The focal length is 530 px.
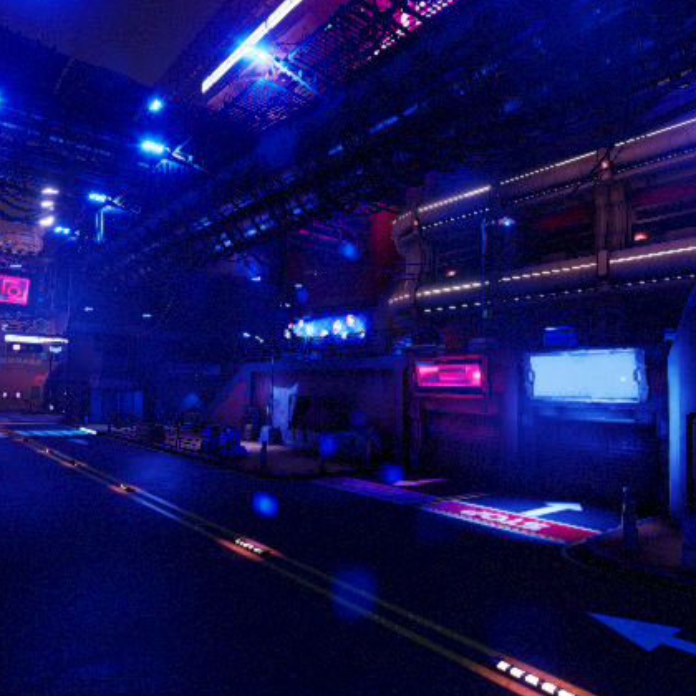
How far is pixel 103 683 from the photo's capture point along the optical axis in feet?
18.0

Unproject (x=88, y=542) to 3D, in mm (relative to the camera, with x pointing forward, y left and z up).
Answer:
(10445, 5339, -3995)

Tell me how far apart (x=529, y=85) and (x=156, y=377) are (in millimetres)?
37438

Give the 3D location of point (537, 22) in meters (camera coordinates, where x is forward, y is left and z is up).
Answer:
(13.18, -4.47, 7.76)

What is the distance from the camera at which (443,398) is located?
2150 centimetres

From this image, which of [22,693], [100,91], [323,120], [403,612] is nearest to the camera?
[22,693]

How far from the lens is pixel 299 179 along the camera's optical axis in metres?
19.1

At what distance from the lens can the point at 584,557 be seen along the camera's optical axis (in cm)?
1101

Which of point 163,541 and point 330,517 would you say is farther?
point 330,517

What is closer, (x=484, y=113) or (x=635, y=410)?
(x=484, y=113)

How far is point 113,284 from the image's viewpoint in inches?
1536

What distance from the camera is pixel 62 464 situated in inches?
809

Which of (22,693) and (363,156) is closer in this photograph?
(22,693)

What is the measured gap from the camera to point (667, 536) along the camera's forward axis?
1230 centimetres

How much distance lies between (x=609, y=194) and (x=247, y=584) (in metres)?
21.8

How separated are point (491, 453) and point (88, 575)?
15.4m

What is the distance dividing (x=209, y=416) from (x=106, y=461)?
14.0 m

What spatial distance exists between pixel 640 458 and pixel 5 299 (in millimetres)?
58484

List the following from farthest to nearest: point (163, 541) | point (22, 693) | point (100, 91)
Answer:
point (100, 91)
point (163, 541)
point (22, 693)

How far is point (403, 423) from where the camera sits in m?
22.8

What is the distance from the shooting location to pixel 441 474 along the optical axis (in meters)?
21.6

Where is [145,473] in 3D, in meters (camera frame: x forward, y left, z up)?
(19.29, 7.65, -4.70)

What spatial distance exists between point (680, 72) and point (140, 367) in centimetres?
4205
